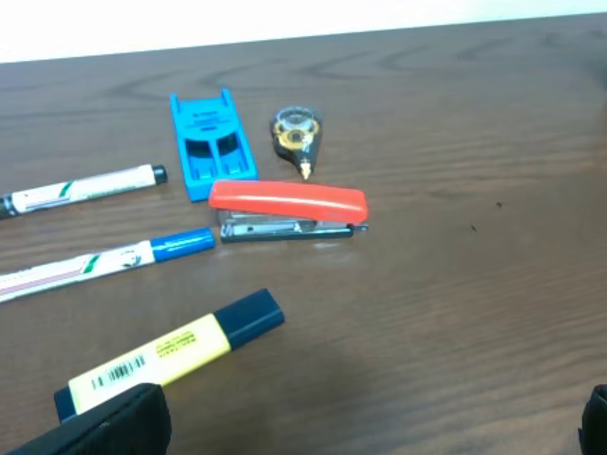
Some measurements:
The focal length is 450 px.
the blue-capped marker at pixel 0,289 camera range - 26.1 cm
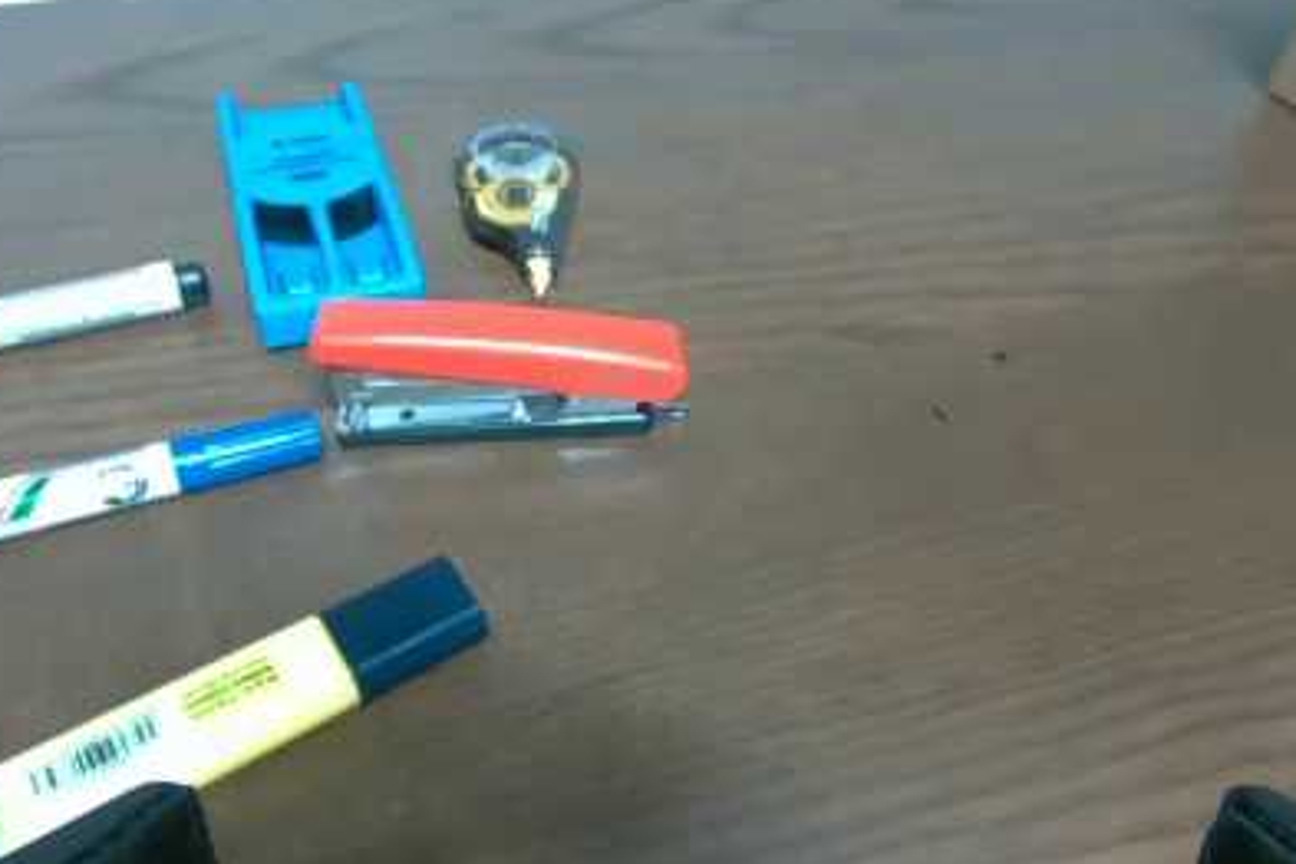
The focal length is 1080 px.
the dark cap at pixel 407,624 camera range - 25.2 cm
